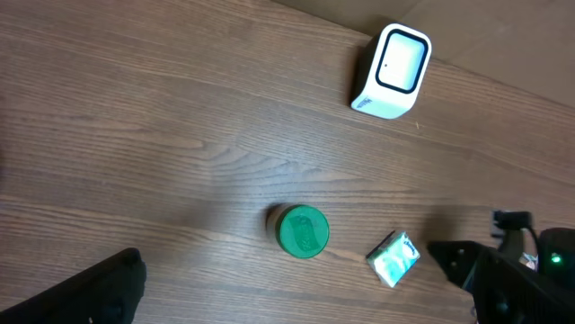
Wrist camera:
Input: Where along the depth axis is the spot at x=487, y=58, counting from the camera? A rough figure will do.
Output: I'd say 53 centimetres.
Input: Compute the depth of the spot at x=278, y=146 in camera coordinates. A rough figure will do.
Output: It's roughly 46 centimetres from the lens.
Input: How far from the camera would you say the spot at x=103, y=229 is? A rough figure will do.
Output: 38 centimetres from the camera.
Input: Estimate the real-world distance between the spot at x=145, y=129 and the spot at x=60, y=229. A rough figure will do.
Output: About 17 centimetres, straight-line.
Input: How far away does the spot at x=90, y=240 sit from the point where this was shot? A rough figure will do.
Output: The camera is 38 centimetres from the spot at x=90, y=240.
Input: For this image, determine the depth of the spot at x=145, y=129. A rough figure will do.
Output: It's about 41 centimetres away.
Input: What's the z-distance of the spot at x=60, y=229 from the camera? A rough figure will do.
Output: 37 centimetres, roughly.
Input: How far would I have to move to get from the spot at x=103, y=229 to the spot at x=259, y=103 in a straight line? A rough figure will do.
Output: roughly 28 centimetres
